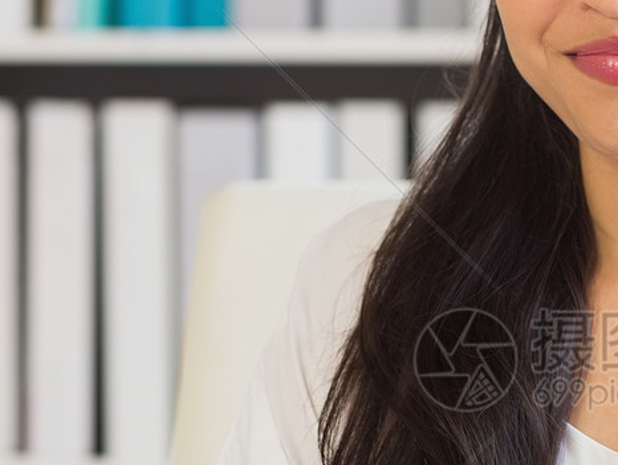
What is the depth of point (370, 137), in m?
3.357
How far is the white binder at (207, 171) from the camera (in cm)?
341.1
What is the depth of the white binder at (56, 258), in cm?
344.3
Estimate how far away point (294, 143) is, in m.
3.399
